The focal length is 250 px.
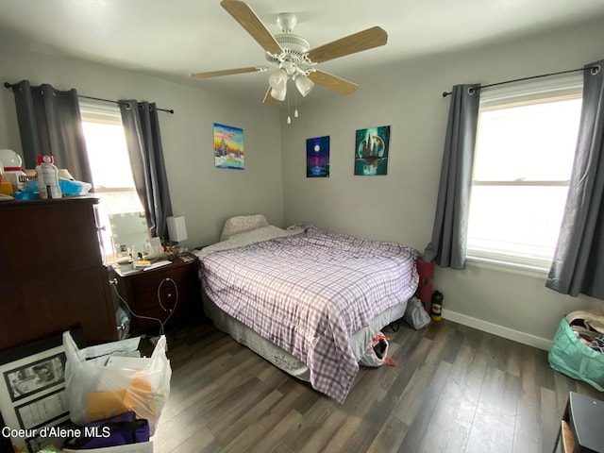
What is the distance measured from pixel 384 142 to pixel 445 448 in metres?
2.58

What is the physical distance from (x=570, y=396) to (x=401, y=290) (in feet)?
3.74

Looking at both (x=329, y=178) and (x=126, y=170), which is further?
(x=329, y=178)

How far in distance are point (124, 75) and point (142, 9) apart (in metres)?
1.09

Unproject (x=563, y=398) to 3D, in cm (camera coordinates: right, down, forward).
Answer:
(171, 113, 164)

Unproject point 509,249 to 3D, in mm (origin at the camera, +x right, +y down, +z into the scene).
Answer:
(1851, 207, 2250)

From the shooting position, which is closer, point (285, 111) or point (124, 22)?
point (124, 22)

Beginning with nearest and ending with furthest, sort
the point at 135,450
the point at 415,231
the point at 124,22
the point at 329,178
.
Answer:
1. the point at 135,450
2. the point at 124,22
3. the point at 415,231
4. the point at 329,178

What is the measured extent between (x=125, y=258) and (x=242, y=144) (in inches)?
74.7

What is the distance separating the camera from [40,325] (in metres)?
1.19

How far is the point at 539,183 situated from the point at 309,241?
217 centimetres

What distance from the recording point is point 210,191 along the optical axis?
3.11 m

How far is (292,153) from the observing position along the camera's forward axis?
3721mm

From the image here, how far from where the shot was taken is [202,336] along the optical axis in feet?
7.79

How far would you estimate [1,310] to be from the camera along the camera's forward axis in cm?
109

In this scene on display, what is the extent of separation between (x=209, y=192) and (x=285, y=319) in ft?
6.57

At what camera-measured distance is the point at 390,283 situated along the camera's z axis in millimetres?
2082

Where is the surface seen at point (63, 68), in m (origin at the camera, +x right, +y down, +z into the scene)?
(-1.95, -1.29, 2.06)

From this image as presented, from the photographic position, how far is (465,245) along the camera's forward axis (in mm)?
2373

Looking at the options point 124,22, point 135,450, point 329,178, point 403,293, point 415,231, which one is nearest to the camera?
point 135,450

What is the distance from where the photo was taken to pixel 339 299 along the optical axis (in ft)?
5.35

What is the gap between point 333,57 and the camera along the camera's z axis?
4.89 ft

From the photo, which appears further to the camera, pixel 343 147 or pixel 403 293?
pixel 343 147
